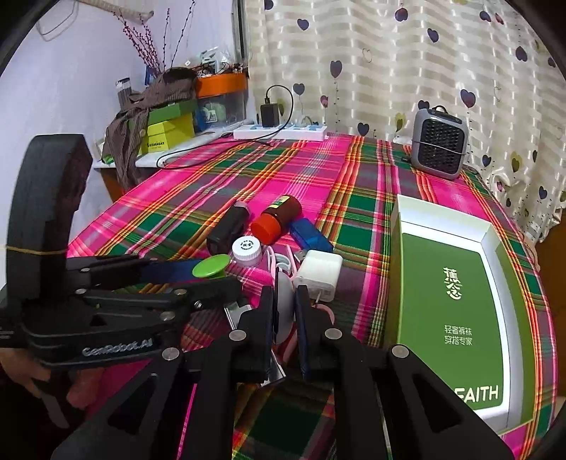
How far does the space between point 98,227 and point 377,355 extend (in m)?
0.424

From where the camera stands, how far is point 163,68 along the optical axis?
26.57 inches

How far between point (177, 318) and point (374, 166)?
15.89 inches

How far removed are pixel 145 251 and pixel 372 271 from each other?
0.253 m

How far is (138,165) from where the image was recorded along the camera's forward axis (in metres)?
0.559

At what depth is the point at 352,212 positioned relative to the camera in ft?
0.863

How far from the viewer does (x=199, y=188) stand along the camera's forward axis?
1.111ft

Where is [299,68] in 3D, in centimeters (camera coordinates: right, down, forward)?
(6.1, -59.0, 58.9)

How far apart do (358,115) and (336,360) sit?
727 mm

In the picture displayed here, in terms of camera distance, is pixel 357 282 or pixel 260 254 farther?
pixel 260 254

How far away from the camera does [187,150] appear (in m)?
0.534

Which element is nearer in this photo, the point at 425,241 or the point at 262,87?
the point at 425,241

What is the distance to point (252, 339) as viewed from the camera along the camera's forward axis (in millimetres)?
78

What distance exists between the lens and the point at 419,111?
0.305 meters

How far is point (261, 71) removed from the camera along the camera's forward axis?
0.619 metres

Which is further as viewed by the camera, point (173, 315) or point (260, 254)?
point (260, 254)

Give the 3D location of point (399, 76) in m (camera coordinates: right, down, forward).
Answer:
(0.376, -0.513, 0.471)

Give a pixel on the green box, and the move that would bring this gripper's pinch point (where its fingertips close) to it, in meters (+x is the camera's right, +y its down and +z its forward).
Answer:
(449,304), offset (0.151, 0.024, 0.018)
